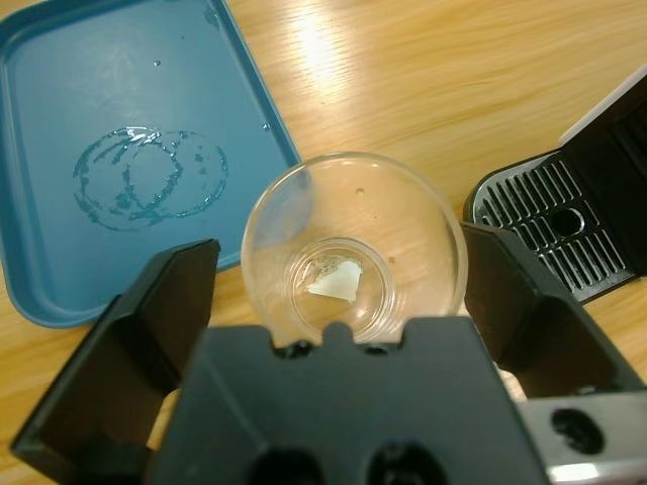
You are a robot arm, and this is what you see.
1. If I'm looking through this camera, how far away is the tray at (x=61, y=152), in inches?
7.2 inches
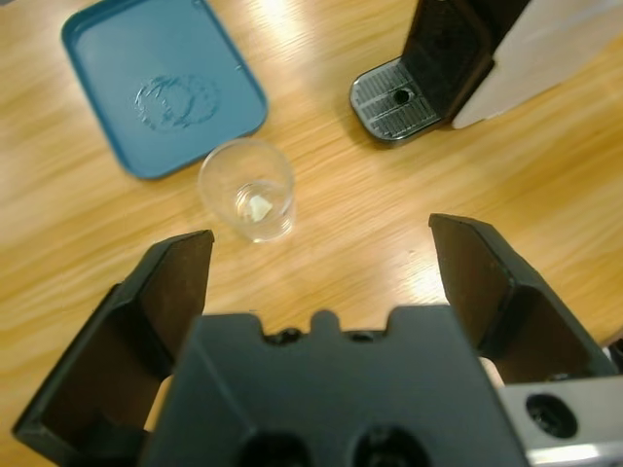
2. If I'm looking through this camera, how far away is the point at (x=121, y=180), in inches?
11.9 inches
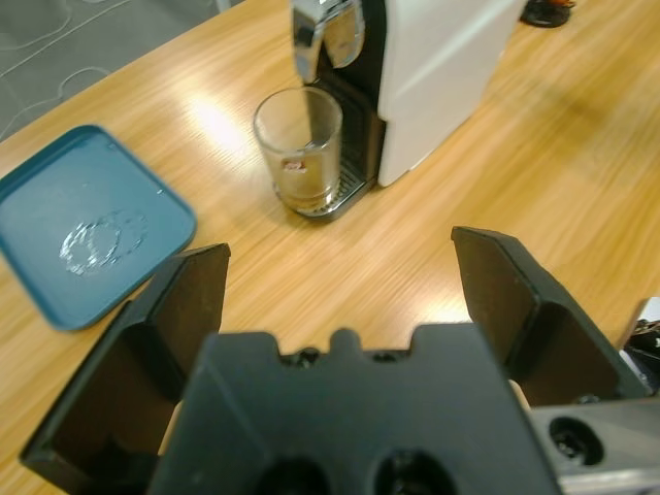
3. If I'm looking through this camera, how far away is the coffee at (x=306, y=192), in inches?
11.2 inches
